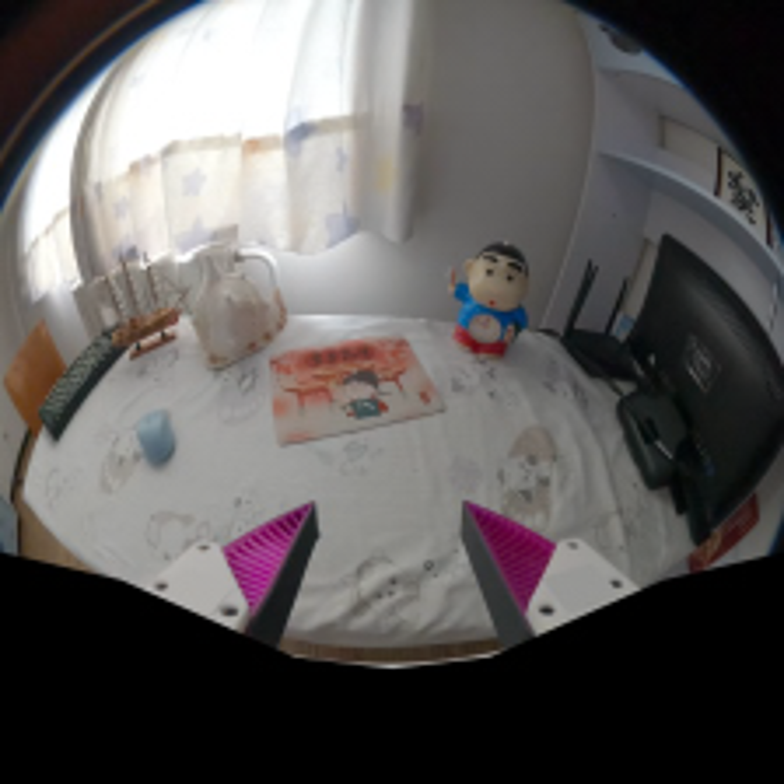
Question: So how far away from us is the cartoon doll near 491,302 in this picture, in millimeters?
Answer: 485

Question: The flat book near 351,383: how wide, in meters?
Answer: 0.255

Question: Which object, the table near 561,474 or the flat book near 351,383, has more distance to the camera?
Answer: flat book

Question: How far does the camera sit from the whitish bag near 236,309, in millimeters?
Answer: 456

